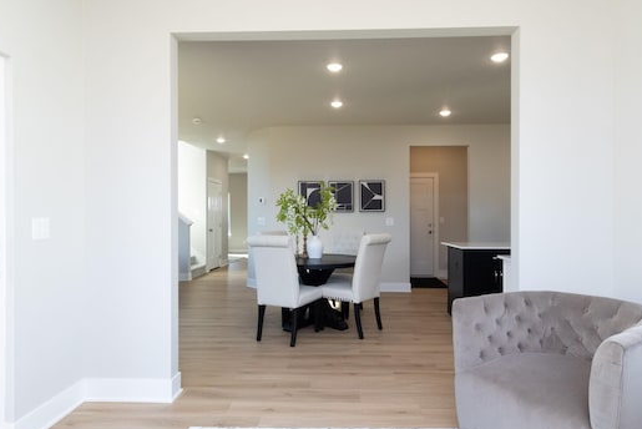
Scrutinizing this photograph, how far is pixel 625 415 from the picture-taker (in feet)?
4.56

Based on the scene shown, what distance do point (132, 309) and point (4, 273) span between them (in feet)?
2.35

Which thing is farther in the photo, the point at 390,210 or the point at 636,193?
the point at 390,210

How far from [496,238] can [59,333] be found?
5986mm

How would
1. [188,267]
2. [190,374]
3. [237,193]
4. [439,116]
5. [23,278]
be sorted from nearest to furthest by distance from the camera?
[23,278], [190,374], [439,116], [188,267], [237,193]

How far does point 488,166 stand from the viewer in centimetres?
631

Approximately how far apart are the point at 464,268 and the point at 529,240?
2.08m

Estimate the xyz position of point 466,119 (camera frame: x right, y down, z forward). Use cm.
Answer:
(212, -138, 589)

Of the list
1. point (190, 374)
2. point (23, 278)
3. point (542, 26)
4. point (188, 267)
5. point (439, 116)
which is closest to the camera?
point (23, 278)

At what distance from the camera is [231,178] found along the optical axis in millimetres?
13450

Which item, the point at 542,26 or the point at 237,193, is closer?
the point at 542,26

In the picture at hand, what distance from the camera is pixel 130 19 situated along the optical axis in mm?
2533

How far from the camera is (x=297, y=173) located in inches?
252

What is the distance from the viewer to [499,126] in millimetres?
6261

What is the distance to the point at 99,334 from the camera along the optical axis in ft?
8.20

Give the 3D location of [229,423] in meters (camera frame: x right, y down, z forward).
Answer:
(-0.50, 1.15, 2.20)

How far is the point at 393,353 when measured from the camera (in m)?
3.33

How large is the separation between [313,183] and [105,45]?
159 inches

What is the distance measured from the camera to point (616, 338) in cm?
143

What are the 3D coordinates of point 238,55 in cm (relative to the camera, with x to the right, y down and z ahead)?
(-73, -141, 360)

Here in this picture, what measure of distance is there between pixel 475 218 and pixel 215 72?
4.43 meters

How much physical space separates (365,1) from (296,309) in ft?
8.03

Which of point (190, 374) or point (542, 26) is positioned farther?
point (190, 374)
